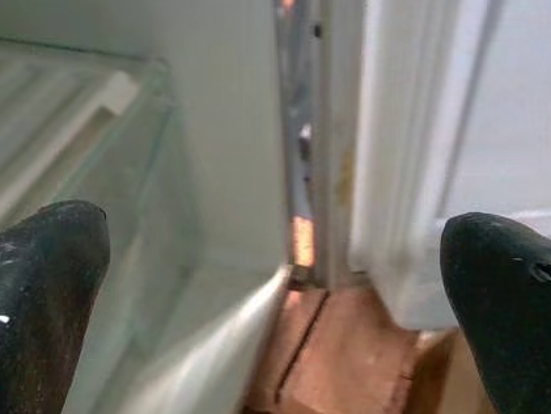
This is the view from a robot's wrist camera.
Looking at this photo, what's the depth of pixel (x=130, y=216) in centimetres? A rough figure will do. Just the number. 37
Looking at this photo, what's the depth of the wooden blocks at (x=334, y=379) in centimetres? A rough figure will do. Just the number. 50
Looking at this photo, what's the depth of pixel (x=390, y=408) in centimetres? A rough figure will do. Just the number. 49
Looking at this photo, what's the depth of pixel (x=253, y=294) in centimetres? A rough figure will do. Just the number. 50
